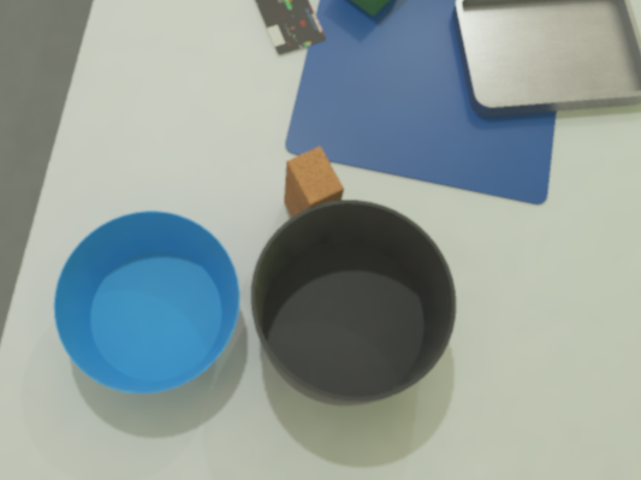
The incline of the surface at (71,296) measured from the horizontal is 74°.
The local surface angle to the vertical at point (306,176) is 90°.
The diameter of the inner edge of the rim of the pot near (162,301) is 15.3 centimetres.
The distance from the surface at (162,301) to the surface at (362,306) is 18.2 centimetres.
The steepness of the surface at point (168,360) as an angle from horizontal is 0°.
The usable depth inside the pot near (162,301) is 6.1 centimetres.
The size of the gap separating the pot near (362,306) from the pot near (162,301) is 1.1 centimetres.
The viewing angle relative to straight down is 18°.
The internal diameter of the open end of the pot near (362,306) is 15.7 centimetres.
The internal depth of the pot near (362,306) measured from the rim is 8.7 centimetres.
